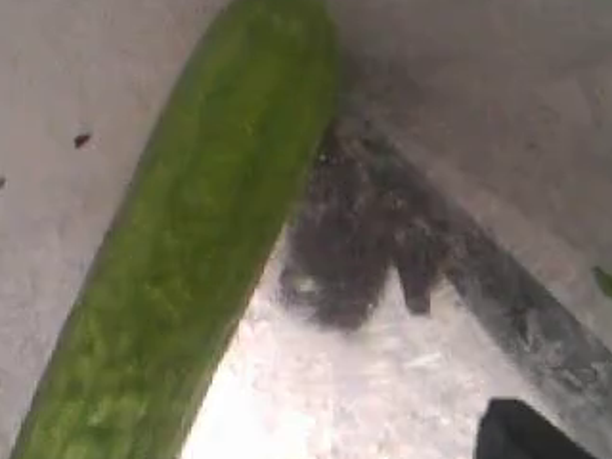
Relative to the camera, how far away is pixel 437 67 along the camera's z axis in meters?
0.16

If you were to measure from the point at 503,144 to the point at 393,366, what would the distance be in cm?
4.2

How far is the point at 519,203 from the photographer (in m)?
0.16

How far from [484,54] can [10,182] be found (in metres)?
0.08

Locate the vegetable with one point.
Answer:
[167, 318]

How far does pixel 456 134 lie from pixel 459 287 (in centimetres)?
2.6

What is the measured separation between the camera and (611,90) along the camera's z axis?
157 millimetres

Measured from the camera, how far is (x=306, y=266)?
0.532 feet

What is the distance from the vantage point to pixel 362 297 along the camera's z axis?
16.3 cm

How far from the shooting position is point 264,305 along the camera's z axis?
0.16 metres

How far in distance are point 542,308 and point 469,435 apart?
0.082 ft

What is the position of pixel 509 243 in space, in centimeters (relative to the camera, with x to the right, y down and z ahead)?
(3.4, 0.2, 16.0)

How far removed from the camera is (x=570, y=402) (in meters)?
0.17

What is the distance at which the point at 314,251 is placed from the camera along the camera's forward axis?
0.531ft

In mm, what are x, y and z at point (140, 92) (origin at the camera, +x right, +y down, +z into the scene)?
(-29, -24, 161)
